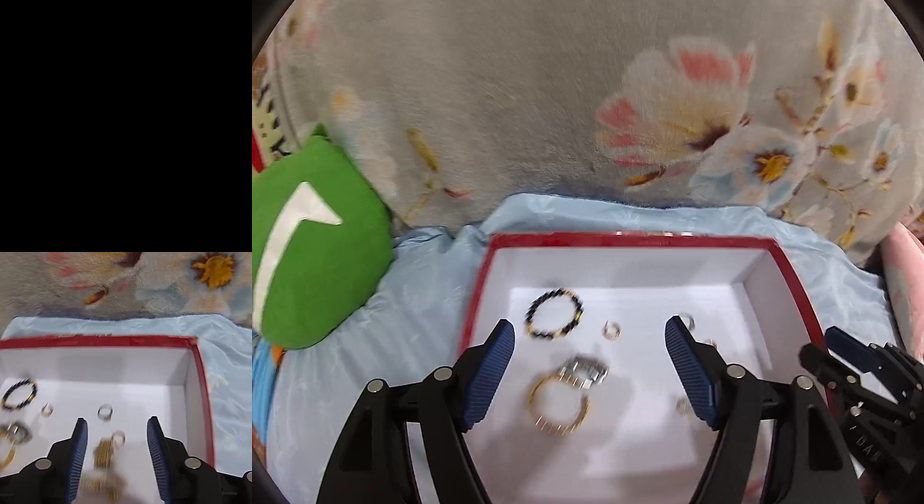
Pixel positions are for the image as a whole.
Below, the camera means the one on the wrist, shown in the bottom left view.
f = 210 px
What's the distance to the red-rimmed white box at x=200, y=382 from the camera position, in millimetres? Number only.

203

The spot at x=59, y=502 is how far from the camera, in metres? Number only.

0.062

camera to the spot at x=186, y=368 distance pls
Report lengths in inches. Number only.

10.7

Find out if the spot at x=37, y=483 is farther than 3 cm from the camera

Yes.

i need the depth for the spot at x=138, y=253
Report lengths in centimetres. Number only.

25.6

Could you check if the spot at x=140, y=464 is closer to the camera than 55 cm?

Yes.

